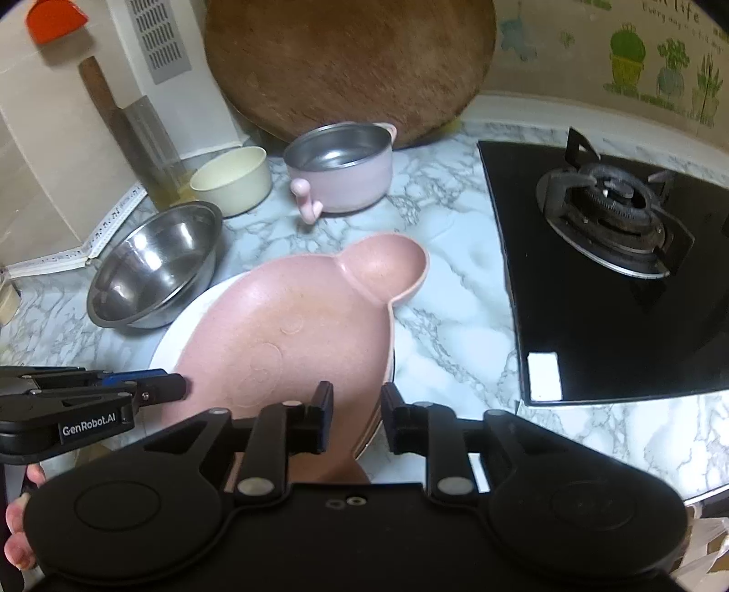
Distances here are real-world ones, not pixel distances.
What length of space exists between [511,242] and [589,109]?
0.40m

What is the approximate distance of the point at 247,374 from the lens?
207 mm

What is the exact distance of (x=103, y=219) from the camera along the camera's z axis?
0.37m

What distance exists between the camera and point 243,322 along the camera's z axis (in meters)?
0.23

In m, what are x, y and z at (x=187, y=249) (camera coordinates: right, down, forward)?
(-0.213, -0.075, 0.384)

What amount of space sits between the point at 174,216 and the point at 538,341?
41.9 cm

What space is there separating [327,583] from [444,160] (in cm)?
48.1

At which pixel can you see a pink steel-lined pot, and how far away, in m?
(342, 168), 0.313 m

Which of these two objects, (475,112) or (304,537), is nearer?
(304,537)

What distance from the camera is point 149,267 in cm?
37.7

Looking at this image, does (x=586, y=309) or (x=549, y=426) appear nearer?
(x=549, y=426)

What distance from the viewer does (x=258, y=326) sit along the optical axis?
0.748 ft

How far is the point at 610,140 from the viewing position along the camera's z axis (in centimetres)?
43.6

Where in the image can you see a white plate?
[182, 328]

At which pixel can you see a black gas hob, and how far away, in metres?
[614,254], 0.268 metres

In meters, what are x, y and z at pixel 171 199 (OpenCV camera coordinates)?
(-0.302, -0.179, 0.472)

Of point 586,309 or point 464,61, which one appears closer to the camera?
point 586,309

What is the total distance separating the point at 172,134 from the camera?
45.1 cm

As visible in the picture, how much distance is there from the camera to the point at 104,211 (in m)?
0.37

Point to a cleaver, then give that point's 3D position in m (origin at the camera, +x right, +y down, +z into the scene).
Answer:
(136, 131), at (-0.333, -0.268, 0.379)

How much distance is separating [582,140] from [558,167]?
0.06m

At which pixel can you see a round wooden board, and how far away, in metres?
[351,64], 0.352 metres

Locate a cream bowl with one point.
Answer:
[232,177]
